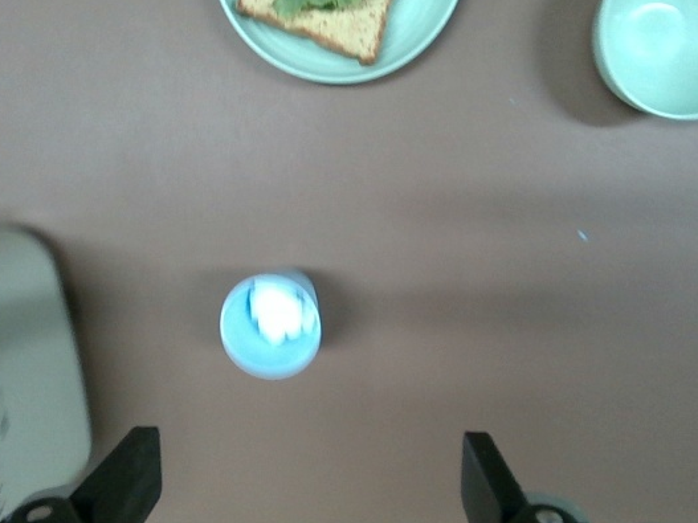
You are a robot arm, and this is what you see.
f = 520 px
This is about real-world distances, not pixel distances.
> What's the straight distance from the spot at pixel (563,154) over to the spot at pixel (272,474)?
Around 40.4 cm
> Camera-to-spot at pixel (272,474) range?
Around 50.4 cm
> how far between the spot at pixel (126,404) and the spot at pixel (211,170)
Around 24.3 cm
